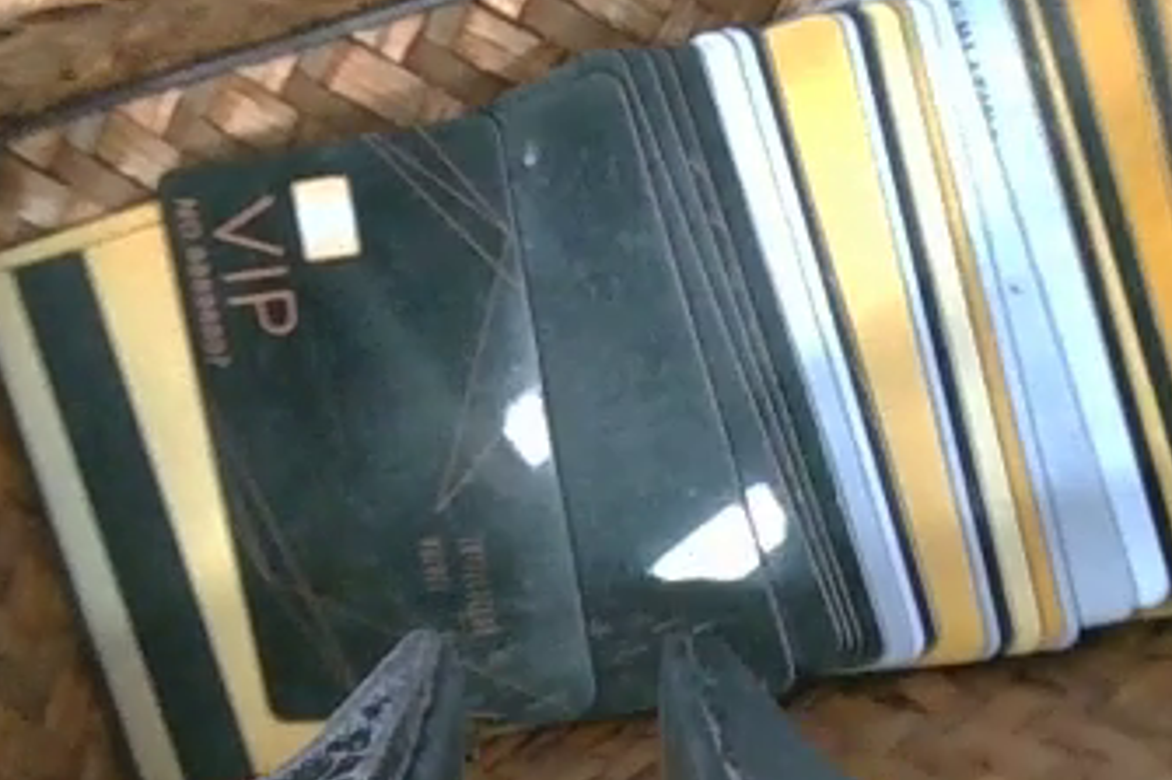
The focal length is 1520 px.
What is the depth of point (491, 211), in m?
0.206
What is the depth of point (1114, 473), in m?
0.192
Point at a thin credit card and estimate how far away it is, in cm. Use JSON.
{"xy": [662, 512], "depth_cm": 20.7}
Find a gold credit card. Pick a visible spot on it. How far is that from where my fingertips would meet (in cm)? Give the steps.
Where the fingertips would meet: pixel (565, 660), depth ≈ 14.9 cm
Gold credit card: pixel (816, 71), depth ≈ 18.9 cm
Ahead = object depth - fingertip depth = 18.9 - 14.9 = 4.0 cm
Right of the fingertips ≈ 3.0 cm
Down from the fingertips ≈ -6.8 cm
Total distance = √(ahead² + right² + down²) = √(4.0² + 3.0² + (-6.8)²) = 8.4 cm
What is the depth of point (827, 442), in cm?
19.9
